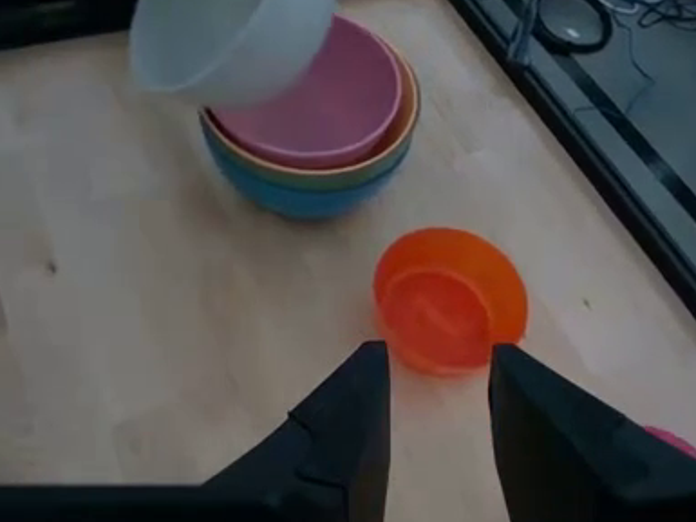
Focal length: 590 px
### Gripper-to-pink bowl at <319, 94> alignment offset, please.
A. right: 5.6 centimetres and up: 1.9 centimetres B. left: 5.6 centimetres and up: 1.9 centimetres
B

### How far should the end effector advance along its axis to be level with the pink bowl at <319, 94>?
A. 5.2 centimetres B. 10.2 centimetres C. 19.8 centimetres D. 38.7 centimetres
D

